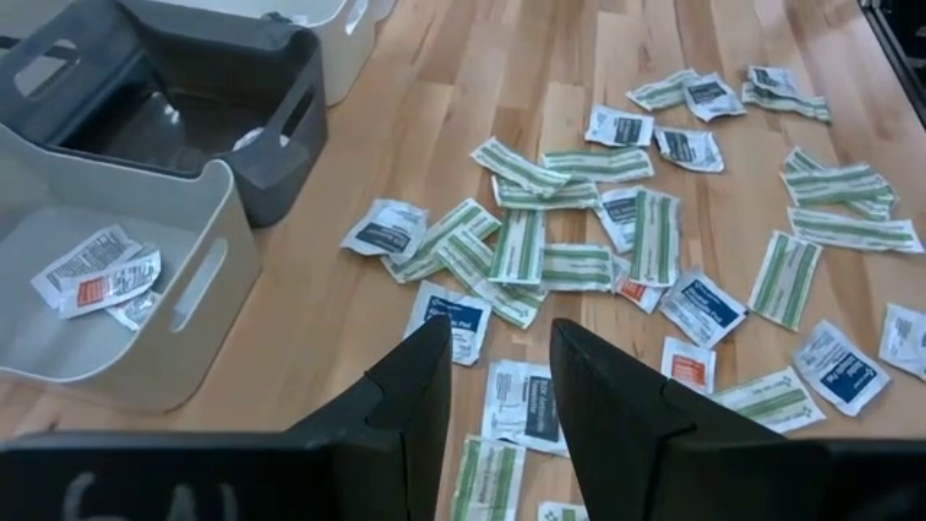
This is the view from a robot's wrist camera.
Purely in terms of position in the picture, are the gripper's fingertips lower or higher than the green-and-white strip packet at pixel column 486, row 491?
higher
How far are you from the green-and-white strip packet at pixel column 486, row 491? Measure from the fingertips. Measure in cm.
17.5 cm
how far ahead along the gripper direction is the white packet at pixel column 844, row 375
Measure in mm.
161 mm
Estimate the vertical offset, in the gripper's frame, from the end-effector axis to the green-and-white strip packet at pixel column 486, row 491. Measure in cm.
14.5 cm down
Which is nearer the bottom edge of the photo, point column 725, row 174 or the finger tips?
the finger tips
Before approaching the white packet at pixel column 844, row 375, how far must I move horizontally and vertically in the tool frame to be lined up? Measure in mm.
233 mm to the right, then 114 mm down
